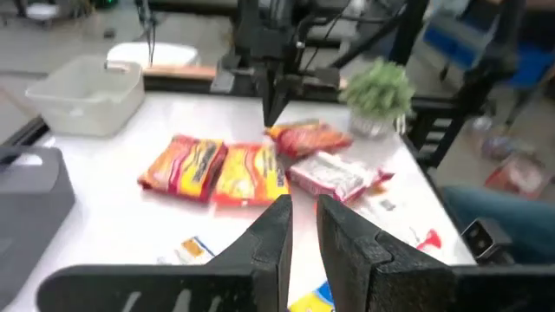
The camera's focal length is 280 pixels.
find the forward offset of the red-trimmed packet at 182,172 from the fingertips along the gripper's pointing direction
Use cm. 29.4 centimetres.
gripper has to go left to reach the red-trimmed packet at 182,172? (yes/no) Yes.
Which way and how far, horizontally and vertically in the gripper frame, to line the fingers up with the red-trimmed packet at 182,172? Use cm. Left 15.8 centimetres / down 10.8 centimetres.
